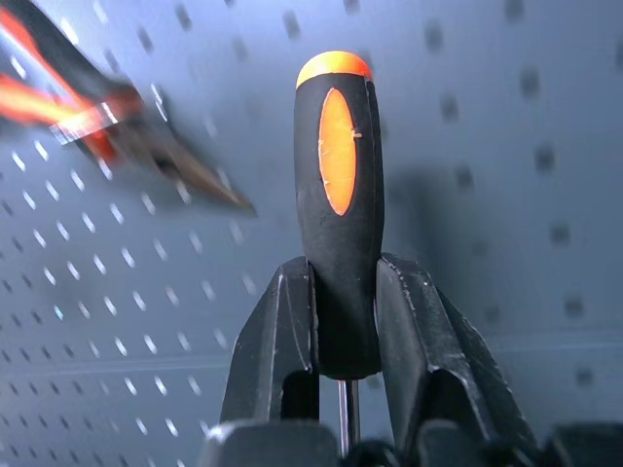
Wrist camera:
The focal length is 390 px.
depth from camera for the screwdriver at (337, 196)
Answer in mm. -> 90 mm
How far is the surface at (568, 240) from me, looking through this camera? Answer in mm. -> 151 mm
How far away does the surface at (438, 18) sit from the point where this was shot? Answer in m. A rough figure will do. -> 0.14 m
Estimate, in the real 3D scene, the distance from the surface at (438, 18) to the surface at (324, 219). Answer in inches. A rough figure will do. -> 4 in
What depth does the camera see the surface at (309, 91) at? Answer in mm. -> 92 mm
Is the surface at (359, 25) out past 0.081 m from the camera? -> Yes
